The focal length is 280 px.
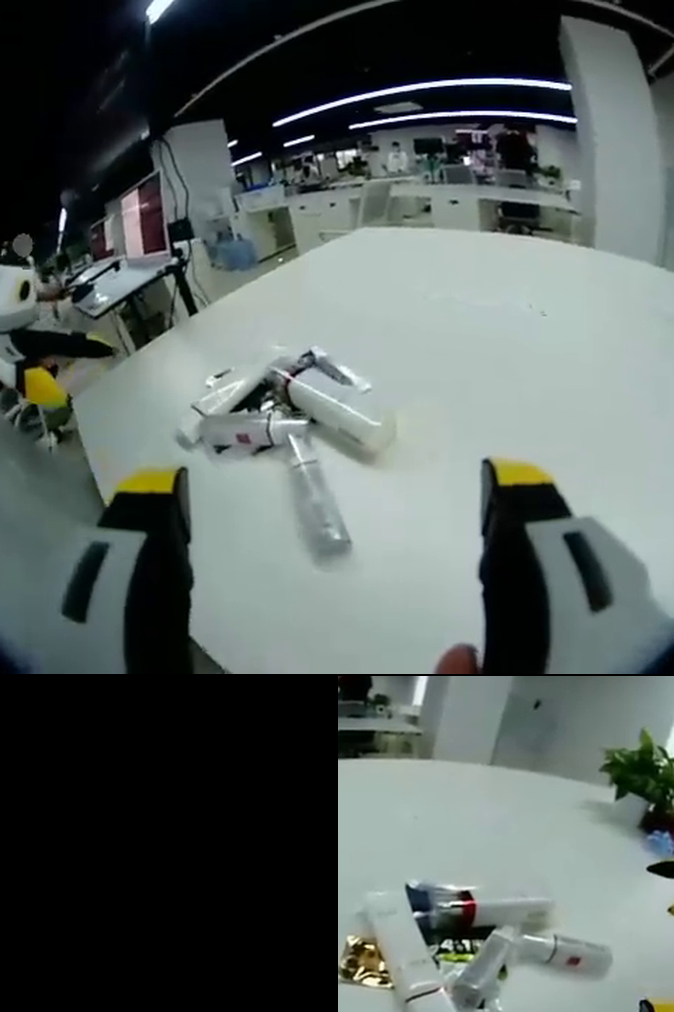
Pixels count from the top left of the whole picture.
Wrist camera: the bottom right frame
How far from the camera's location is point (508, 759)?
357.6 cm

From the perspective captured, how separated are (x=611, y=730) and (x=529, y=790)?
1.923m

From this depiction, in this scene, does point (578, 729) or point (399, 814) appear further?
point (578, 729)

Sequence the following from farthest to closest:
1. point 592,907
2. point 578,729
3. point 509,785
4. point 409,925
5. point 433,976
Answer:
1. point 578,729
2. point 509,785
3. point 592,907
4. point 409,925
5. point 433,976

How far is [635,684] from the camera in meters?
2.157

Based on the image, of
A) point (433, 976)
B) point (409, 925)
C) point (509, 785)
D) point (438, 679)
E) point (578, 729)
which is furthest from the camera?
point (578, 729)

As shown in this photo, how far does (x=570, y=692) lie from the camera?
8.939ft

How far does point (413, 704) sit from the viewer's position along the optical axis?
200.43 inches

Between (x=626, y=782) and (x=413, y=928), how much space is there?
93.0 centimetres

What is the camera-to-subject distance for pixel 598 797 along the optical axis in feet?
4.439

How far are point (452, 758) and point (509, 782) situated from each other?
1963 millimetres

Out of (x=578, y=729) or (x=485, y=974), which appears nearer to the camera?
(x=485, y=974)

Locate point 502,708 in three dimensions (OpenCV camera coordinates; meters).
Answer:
(-0.005, -1.496, 2.817)

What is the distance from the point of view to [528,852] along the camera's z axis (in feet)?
1.869

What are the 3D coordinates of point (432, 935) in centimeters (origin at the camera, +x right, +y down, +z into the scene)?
(-8.4, 10.3, 30.0)

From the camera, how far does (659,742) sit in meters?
2.085

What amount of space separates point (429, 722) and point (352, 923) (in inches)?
110.89

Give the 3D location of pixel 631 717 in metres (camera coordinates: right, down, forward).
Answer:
(1.193, -1.219, 2.260)

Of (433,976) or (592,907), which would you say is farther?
(592,907)

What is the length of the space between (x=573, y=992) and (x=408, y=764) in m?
0.958

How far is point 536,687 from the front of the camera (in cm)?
306.6

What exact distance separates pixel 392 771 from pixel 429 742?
2.050 metres

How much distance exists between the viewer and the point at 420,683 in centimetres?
499.4
